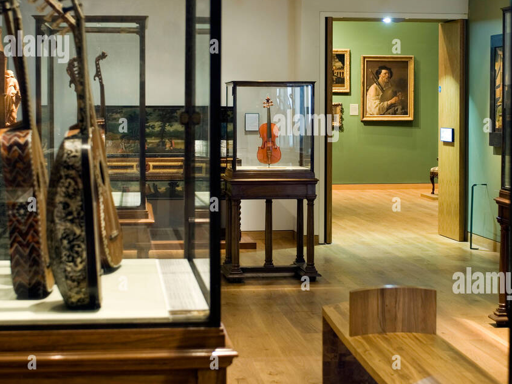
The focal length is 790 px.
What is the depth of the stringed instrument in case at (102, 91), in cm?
224.2
